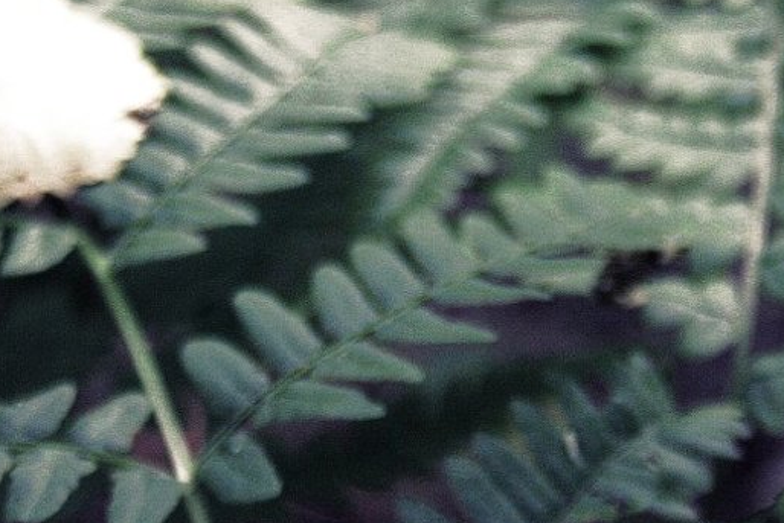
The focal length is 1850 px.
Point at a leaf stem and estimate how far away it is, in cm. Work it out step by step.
Location: (758, 197)
Endpoints: (735, 395), (775, 11)
Size in the image = sqrt((775 - 735)^2 + (395 - 11)^2) = 386 px
Real size: about 7.3 cm
Depth = focal length * real size / size in the image = 1850 * 7.3 / 386 = 35.0 cm
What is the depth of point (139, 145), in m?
0.35
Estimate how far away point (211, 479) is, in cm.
29.9
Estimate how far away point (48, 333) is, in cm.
38.5
